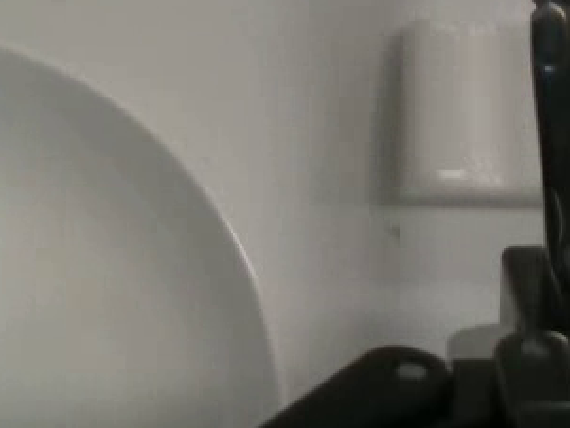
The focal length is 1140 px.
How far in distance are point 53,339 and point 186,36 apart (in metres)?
0.077

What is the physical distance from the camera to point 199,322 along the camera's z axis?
267 millimetres

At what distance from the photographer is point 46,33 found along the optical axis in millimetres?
275

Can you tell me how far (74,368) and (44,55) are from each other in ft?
0.241

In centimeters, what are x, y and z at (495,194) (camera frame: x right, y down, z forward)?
(4.8, -0.4, 26.1)

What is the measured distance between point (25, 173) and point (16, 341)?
39mm

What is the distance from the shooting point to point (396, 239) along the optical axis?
0.898ft

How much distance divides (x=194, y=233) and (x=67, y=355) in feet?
0.137

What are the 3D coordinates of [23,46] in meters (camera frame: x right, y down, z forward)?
(-0.062, -0.040, 0.275)

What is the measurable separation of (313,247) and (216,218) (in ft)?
0.099

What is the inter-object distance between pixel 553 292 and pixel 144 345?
0.124m

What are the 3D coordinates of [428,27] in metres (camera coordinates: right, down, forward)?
(0.034, -0.044, 0.264)

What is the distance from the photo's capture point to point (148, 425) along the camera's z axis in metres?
0.270

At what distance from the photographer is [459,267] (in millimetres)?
273

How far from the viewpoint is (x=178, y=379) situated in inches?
10.61

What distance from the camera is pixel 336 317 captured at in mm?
274

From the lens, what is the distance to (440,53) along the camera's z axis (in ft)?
0.861

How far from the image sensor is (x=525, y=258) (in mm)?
181
